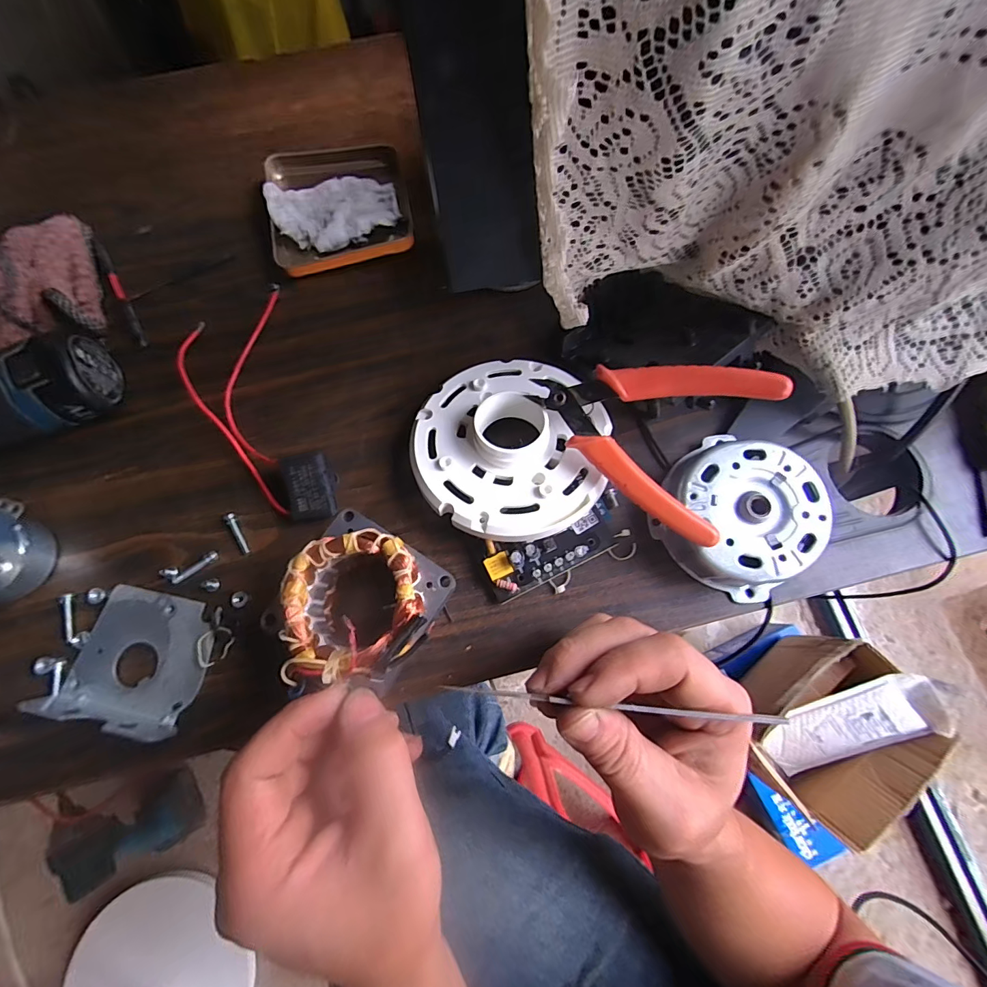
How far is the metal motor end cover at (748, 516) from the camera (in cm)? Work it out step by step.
Edge pixels: (684, 456), (802, 573)
Actual size across the line of sight ≈ 9.1 cm
Size in pixels = √((802 − 684)² + (573 − 456)²) = 166 px
Focal length ≈ 440 px
Distance from the camera = focal length × actual size ÷ size in pixels = 440 × 9.1 ÷ 166 = 24.1 cm
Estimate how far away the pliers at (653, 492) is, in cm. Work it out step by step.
Edge pixels: (547, 397), (791, 395)
Actual size across the line of sight ≈ 12.5 cm
Size in pixels = √((791 − 547)² + (397 − 395)²) = 244 px
Distance from the camera = focal length × actual size ÷ size in pixels = 440 × 12.5 ÷ 244 = 22.5 cm
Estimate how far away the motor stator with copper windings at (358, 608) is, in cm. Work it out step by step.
Edge pixels: (400, 538), (289, 696)
Actual size across the line of sight ≈ 9.5 cm
Size in pixels = √((400 − 289)² + (696 − 538)²) = 193 px
Distance from the camera = focal length × actual size ÷ size in pixels = 440 × 9.5 ÷ 193 = 21.7 cm
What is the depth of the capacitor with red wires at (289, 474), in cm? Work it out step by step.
Edge pixels: (269, 293), (335, 515)
Actual size across the line of sight ≈ 14.1 cm
Size in pixels = √((335 − 269)² + (515 − 293)²) = 232 px
Distance from the camera = focal length × actual size ÷ size in pixels = 440 × 14.1 ÷ 232 = 26.7 cm
